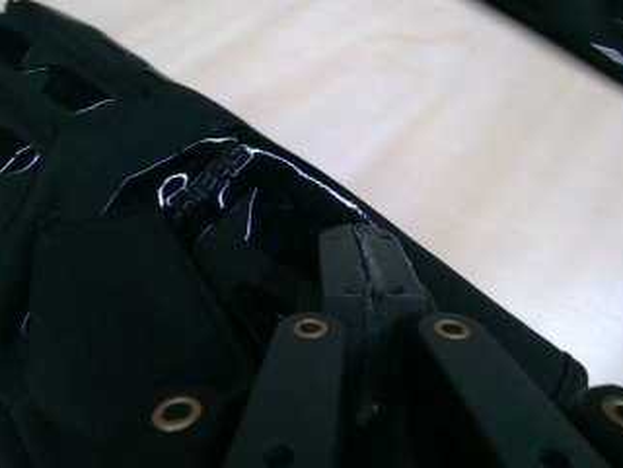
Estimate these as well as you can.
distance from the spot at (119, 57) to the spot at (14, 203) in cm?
5.7 centimetres

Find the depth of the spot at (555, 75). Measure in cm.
15.6 centimetres

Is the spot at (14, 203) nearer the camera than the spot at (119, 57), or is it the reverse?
The spot at (14, 203)

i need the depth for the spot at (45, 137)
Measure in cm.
10.6 centimetres

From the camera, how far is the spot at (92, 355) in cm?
8.4 centimetres

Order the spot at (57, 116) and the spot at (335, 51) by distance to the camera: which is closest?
The spot at (57, 116)

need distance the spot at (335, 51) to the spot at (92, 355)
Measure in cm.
12.3 centimetres

